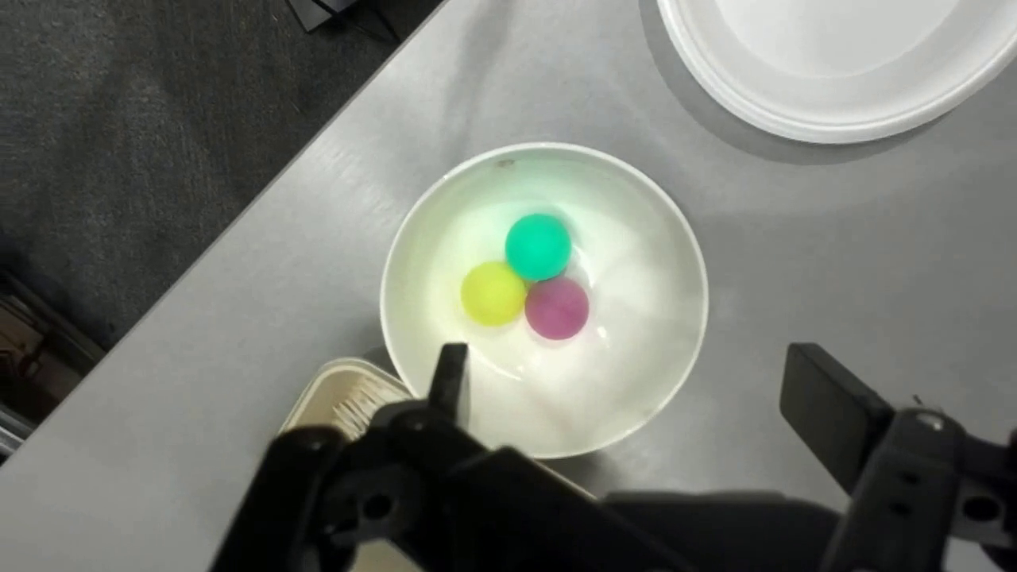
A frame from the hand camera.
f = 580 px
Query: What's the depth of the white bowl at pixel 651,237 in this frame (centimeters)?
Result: approx. 33.0 cm
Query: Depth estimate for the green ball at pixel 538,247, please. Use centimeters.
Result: approx. 32.9 cm
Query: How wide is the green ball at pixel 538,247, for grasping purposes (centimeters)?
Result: approx. 3.9 cm
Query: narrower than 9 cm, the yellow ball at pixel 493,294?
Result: yep
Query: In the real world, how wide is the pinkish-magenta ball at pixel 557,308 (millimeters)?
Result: approx. 38 mm
